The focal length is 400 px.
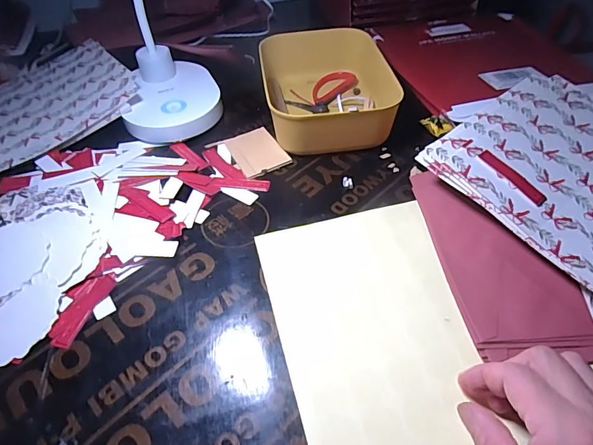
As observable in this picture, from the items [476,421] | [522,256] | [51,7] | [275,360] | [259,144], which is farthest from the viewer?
[51,7]

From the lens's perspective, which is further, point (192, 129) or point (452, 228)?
point (192, 129)

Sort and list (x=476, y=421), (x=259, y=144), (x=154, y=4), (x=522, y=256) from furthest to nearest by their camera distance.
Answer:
(x=154, y=4), (x=259, y=144), (x=522, y=256), (x=476, y=421)

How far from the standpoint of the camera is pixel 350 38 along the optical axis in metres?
0.500

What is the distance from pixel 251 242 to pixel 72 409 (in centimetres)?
17.6

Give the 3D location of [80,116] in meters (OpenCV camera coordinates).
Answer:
(-0.252, -0.123, 0.464)

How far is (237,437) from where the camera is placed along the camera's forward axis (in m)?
0.247

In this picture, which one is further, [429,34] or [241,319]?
[429,34]

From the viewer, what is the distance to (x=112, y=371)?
0.914ft

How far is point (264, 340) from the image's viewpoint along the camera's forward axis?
0.290m

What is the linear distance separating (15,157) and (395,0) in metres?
0.544

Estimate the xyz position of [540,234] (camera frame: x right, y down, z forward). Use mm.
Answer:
(183, 9, 298)

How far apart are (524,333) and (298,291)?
16.4 cm

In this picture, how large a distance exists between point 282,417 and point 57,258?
23.0cm

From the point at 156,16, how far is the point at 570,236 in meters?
0.611

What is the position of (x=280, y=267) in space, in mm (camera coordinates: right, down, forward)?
(-14, 38, 334)

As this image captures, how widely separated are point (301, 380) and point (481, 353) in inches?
4.82

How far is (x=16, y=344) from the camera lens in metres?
0.294

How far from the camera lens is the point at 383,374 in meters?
0.270

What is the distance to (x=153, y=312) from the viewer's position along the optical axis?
0.310 meters

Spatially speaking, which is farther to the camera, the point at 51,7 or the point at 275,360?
the point at 51,7

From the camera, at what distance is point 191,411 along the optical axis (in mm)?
260

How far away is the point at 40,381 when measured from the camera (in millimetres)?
275
